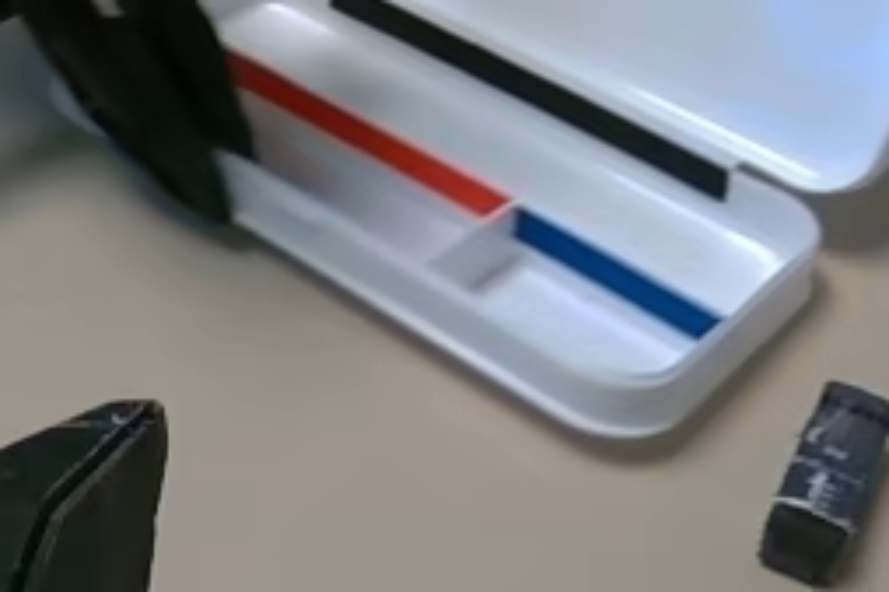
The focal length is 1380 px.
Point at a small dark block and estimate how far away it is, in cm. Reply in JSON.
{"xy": [831, 481], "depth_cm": 26.9}
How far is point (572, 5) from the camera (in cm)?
36.8
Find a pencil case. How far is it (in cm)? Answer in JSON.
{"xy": [565, 124], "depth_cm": 36.4}
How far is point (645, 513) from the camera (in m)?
0.280
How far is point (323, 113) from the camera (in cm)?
37.1
